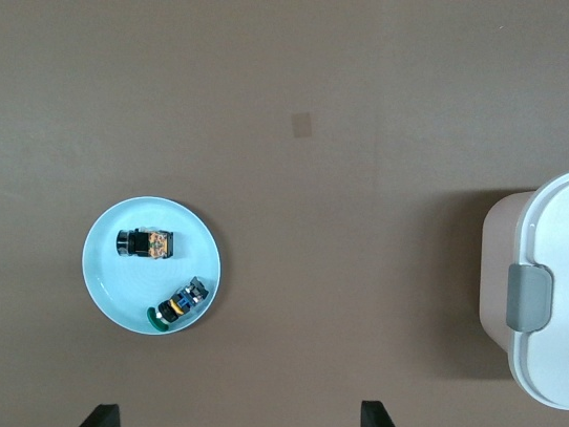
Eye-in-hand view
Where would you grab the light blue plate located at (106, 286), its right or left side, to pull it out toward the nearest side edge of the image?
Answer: Left.
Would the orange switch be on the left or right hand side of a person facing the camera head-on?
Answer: Right.
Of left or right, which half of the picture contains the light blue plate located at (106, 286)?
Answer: Left.
